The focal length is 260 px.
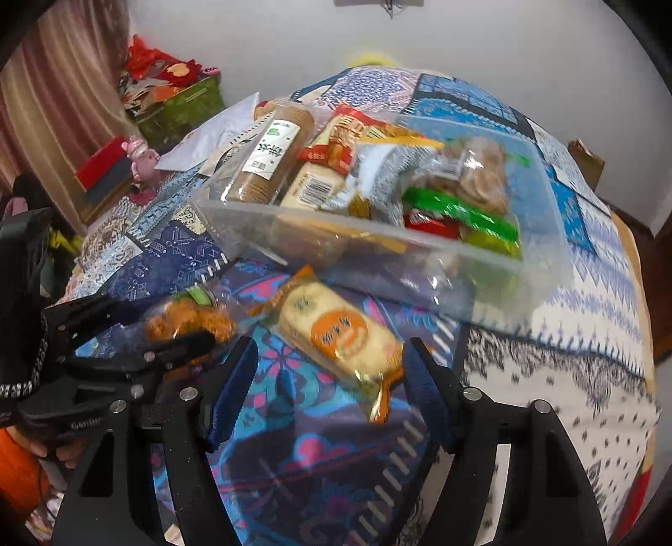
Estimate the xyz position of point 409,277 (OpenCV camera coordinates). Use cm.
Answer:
(4.6, -0.1, 14.4)

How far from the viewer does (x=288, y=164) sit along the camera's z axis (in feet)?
0.639

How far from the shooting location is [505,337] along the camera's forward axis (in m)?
0.143

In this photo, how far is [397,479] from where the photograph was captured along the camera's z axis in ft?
0.335

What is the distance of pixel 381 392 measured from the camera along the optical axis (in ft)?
0.410

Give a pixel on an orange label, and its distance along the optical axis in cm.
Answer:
[340, 335], 13.6 cm

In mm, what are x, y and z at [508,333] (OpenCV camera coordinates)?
(124, 38, 145)

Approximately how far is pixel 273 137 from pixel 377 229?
129mm

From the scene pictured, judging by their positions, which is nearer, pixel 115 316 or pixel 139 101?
pixel 115 316

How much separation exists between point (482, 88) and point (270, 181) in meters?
1.299

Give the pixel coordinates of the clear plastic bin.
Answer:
(419, 260)

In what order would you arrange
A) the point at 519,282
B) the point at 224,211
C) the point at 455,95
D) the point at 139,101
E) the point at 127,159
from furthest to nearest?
the point at 139,101 > the point at 127,159 > the point at 455,95 > the point at 224,211 > the point at 519,282

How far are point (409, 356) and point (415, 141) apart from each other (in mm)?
128

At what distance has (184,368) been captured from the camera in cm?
15.1

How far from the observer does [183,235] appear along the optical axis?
0.276 metres

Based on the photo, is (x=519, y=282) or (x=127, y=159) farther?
(x=127, y=159)

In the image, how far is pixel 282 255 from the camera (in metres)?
0.190

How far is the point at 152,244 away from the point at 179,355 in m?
0.207

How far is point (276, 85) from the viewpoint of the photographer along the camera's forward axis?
1188 mm
